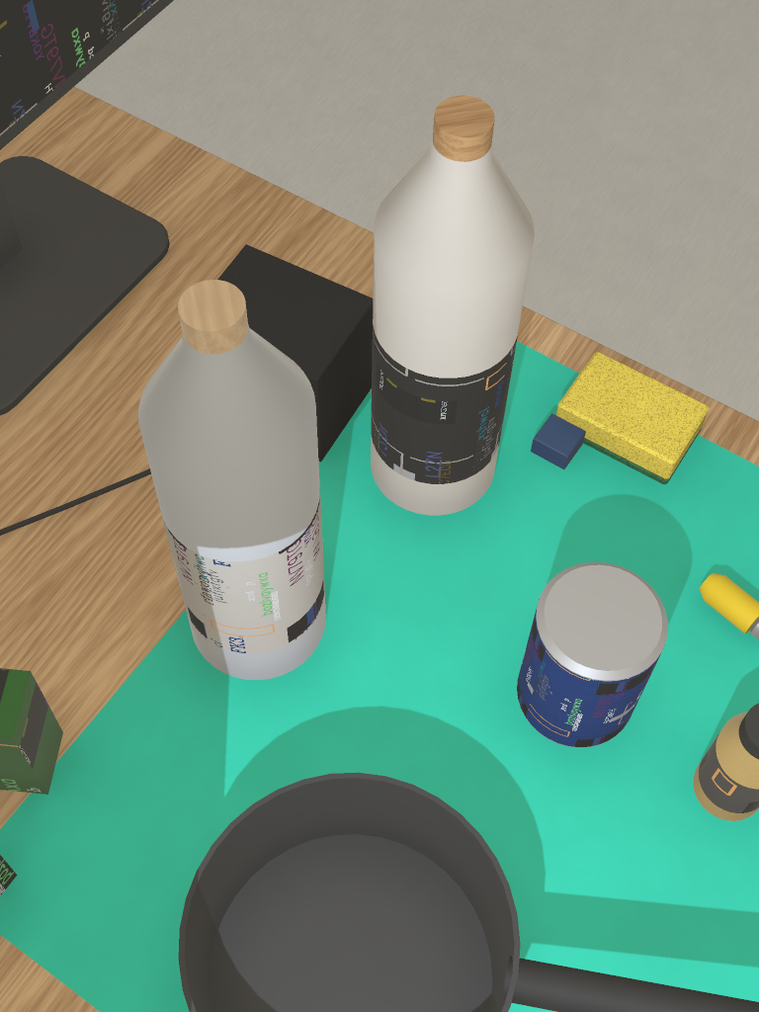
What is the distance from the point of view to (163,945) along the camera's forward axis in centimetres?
72.2

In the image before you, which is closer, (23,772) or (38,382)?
(23,772)

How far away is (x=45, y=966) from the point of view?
28.17 inches

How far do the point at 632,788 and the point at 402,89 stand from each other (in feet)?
6.315

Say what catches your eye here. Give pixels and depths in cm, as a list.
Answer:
- sponge [632,417]: 88.3 cm

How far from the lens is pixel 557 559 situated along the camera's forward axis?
2.810 feet

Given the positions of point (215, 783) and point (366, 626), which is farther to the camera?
point (366, 626)

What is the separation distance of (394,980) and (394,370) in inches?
13.71

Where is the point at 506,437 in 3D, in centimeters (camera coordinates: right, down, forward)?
(9.1, -4.9, 90.8)

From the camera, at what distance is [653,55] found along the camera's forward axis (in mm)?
2495

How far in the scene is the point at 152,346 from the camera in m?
0.947

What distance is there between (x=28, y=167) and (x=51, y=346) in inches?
7.39

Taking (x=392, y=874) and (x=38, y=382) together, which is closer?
(x=392, y=874)

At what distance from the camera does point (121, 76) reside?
244.2cm

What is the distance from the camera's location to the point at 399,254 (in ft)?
2.223

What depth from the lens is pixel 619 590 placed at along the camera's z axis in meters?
0.721

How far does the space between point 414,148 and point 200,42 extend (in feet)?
1.664

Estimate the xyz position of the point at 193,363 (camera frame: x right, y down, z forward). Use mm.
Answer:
(-85, -65, 581)
